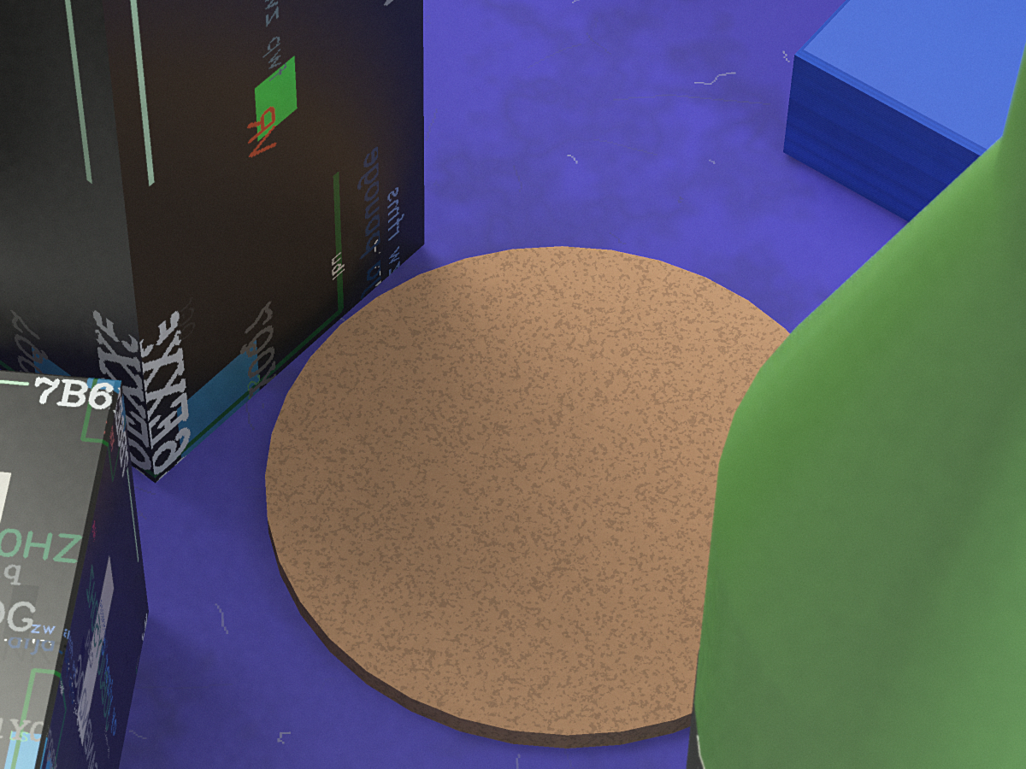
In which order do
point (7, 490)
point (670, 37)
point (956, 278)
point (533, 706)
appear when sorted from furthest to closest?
point (670, 37) > point (533, 706) > point (7, 490) > point (956, 278)

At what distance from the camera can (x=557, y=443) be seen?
597mm

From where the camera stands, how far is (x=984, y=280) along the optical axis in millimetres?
325

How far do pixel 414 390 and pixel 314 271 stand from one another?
26 millimetres

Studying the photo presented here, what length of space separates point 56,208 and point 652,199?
0.124 metres

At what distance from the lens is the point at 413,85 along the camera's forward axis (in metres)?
0.590

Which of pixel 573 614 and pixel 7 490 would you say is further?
pixel 573 614

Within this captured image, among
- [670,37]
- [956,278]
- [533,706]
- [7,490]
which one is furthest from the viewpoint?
[670,37]

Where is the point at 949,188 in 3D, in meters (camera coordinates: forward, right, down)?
(0.342, 0.041, -0.019)

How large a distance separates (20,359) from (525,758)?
4.35 inches

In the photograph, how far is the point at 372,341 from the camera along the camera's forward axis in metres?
0.609

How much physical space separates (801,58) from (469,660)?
0.124 meters

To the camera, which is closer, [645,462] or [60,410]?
[60,410]

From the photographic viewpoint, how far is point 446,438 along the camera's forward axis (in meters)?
0.597

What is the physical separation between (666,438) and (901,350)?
262 mm

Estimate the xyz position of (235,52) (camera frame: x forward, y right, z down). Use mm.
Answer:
(539, -41, -50)

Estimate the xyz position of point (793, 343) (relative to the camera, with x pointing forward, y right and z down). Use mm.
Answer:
(369, 29, -4)

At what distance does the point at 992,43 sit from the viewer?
620mm

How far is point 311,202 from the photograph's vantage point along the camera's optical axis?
58.4 cm

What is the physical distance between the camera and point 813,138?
632 millimetres

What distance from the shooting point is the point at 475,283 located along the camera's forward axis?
617mm

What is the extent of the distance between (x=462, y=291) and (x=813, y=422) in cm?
26.9
